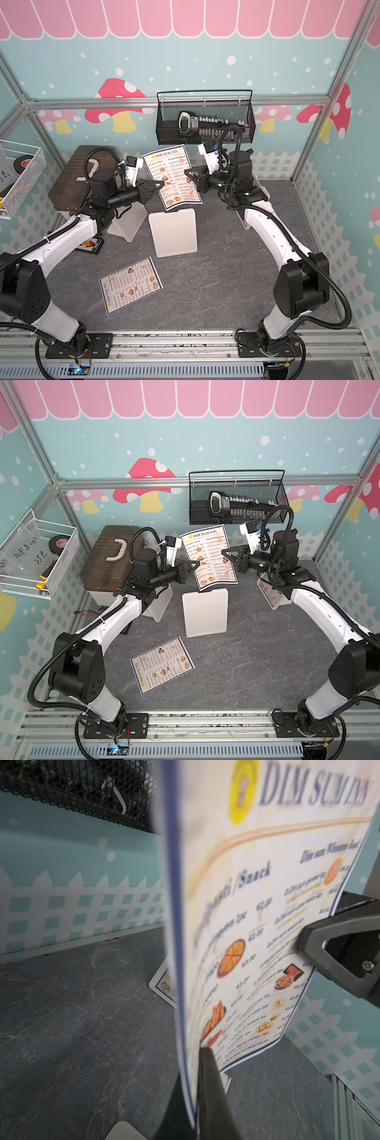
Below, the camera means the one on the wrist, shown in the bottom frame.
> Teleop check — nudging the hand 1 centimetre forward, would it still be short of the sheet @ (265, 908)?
yes
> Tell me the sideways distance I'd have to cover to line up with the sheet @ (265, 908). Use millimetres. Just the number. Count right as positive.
+30
